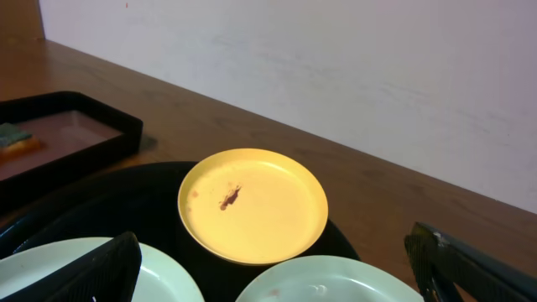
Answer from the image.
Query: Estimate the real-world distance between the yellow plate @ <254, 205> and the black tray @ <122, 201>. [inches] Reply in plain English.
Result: The actual distance between the yellow plate @ <254, 205> and the black tray @ <122, 201> is close to 6 in.
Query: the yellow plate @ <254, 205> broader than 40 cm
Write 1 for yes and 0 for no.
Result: 0
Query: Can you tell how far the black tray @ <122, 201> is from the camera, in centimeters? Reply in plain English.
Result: The black tray @ <122, 201> appears at a camera distance of 33 cm.
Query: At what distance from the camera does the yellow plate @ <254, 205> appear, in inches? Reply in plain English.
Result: Looking through the camera, the yellow plate @ <254, 205> is about 14 in away.
